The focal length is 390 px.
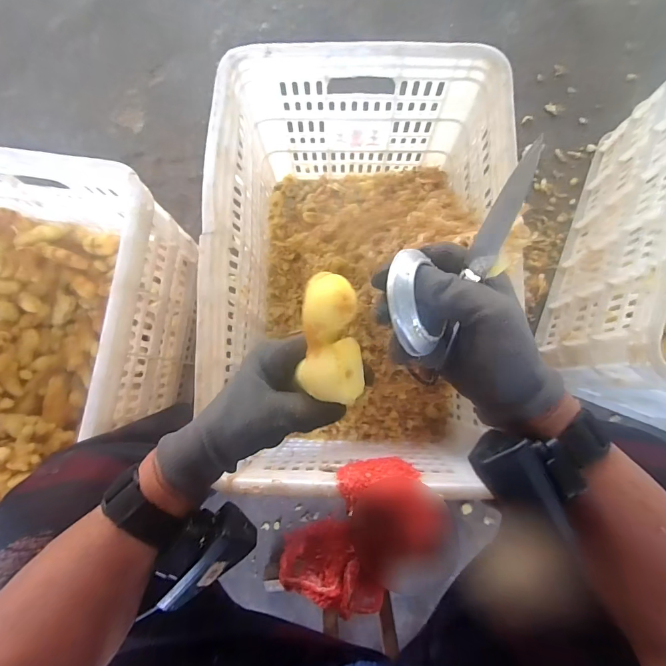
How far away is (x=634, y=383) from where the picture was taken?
480mm

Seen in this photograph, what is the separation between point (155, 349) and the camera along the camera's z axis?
0.541 m

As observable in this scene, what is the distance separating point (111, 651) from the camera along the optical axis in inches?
10.01

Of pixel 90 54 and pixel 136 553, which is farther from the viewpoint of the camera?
pixel 90 54

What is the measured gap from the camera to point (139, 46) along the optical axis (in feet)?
2.622

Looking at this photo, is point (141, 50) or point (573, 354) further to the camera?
point (141, 50)

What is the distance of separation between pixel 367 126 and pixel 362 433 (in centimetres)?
49.3

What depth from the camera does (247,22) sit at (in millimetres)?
804

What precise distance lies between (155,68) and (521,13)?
771 mm

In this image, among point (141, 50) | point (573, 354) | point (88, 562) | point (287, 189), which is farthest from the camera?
point (141, 50)

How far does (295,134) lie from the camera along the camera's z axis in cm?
61.4

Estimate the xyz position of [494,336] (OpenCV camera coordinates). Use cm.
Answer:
(9.6, 0.2, 22.9)

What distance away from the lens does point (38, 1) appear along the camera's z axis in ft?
2.593

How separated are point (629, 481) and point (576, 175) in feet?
2.301

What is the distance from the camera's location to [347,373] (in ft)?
0.703

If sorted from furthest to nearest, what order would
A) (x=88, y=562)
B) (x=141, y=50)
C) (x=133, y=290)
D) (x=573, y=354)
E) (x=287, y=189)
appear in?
(x=141, y=50), (x=287, y=189), (x=573, y=354), (x=133, y=290), (x=88, y=562)

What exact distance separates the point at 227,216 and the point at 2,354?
45.3 centimetres

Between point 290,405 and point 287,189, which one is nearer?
point 290,405

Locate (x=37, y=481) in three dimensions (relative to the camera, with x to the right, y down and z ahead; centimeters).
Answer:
(-21.7, 10.9, 28.3)

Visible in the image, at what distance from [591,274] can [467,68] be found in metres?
0.346

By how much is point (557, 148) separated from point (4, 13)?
3.732 feet

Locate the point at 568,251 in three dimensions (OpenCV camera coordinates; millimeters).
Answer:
(437, -151, 715)

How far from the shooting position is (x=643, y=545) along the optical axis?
225 mm
